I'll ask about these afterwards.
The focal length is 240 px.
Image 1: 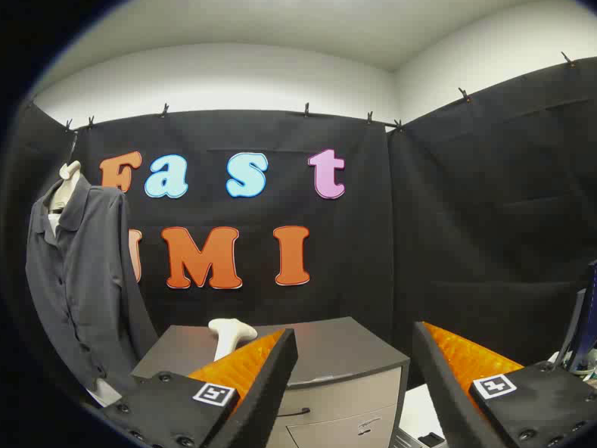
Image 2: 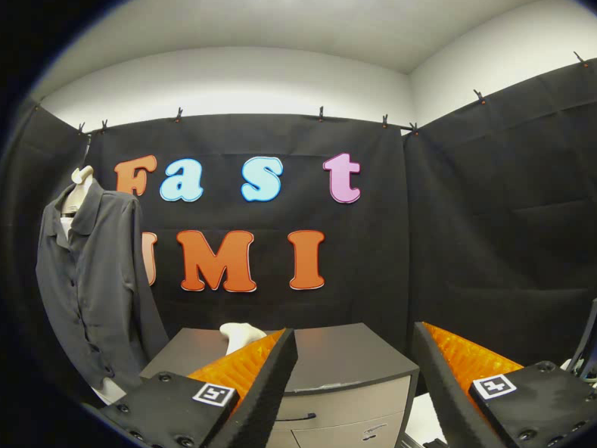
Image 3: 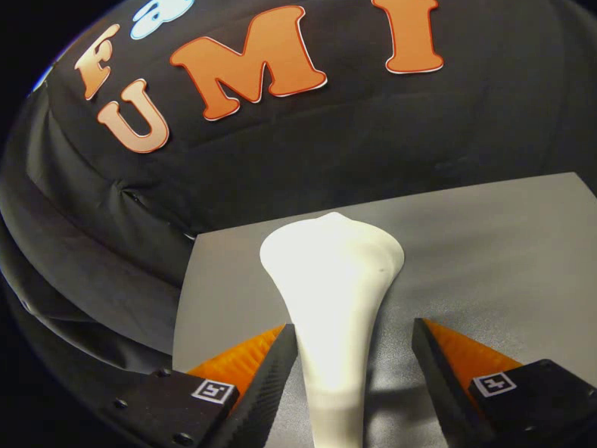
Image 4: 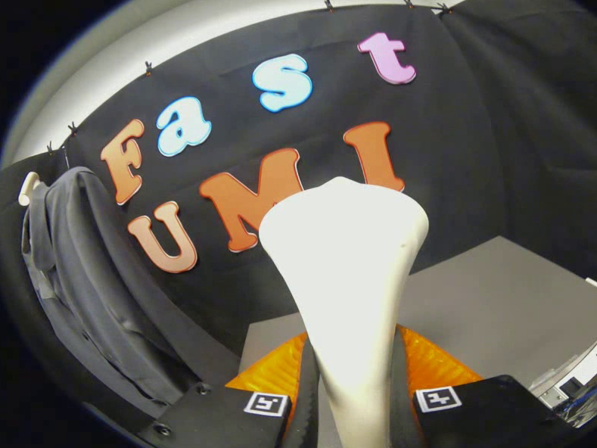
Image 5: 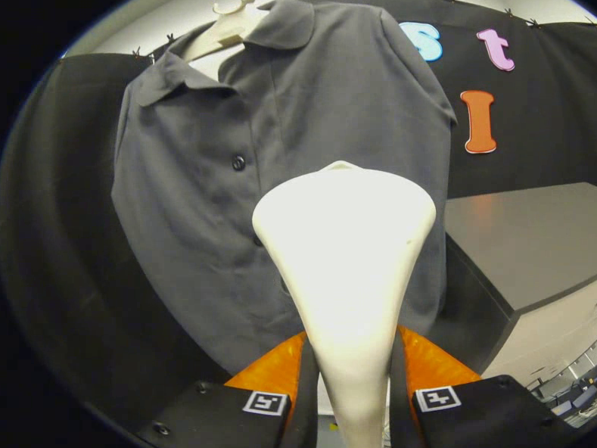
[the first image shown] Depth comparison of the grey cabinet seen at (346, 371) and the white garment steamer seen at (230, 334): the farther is the white garment steamer.
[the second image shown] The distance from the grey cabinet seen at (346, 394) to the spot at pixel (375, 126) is 1511mm.
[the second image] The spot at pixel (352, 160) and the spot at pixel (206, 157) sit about 804mm from each other.
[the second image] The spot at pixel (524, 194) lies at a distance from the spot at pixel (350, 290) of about 1024mm.
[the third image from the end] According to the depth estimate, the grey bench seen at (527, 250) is 132mm from the camera.
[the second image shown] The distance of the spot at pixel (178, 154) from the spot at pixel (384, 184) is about 1179mm.
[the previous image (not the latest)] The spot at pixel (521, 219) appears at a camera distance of 790mm.
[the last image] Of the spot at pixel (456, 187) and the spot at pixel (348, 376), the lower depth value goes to the spot at pixel (348, 376).
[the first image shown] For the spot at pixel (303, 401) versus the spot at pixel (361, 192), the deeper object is the spot at pixel (361, 192).
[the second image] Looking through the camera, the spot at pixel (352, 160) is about 1302mm away.
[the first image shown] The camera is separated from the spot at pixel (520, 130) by 603mm.
